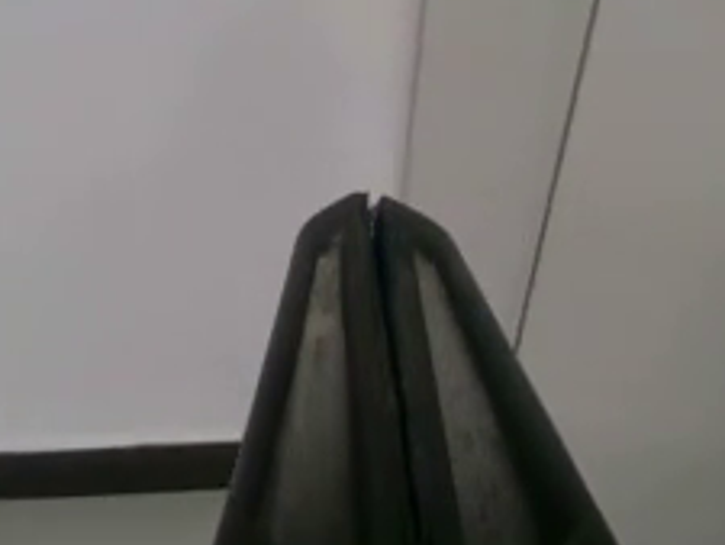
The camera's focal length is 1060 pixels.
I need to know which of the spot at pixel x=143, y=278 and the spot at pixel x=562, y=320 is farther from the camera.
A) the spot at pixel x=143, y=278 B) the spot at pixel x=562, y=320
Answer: A
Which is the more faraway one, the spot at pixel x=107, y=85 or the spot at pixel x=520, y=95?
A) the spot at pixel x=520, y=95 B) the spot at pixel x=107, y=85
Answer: B
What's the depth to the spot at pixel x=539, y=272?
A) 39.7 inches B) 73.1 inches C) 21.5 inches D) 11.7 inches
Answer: C
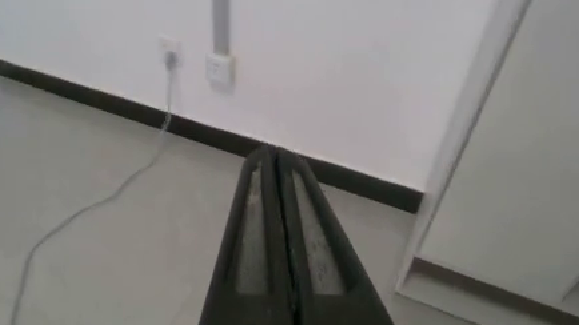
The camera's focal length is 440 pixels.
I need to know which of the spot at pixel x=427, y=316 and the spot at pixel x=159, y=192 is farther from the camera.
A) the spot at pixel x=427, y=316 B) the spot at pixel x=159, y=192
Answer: B
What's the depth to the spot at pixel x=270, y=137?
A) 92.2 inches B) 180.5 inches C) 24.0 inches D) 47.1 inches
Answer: D
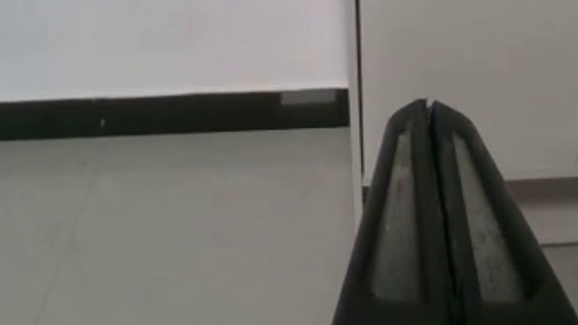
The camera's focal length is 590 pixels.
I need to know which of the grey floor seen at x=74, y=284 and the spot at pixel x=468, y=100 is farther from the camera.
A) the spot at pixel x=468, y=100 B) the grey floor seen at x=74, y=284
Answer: B
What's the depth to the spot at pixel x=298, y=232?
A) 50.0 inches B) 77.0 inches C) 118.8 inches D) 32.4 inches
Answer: D
